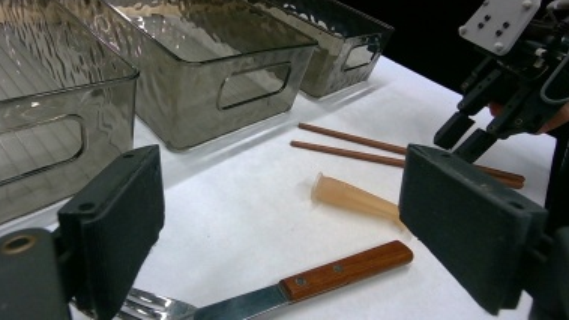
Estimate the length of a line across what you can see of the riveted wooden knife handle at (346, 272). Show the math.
Physical size ≈ 1.4 cm
Edges: (342, 258), (350, 282)
Size in the image = √((350 - 342)² + (282 - 258)²) = 25 px
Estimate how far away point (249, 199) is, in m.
0.232
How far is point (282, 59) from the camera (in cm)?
27.5
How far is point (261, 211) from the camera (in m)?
0.227
